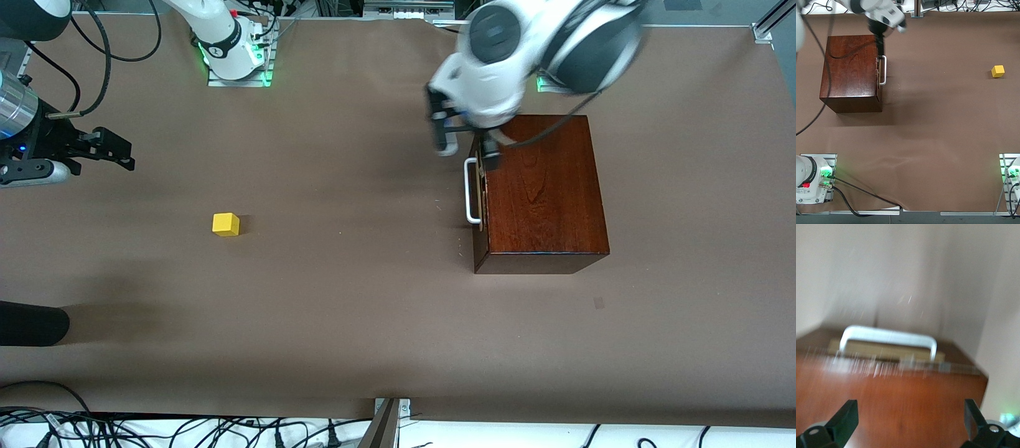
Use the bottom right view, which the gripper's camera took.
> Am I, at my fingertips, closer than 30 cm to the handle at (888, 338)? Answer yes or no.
Yes.
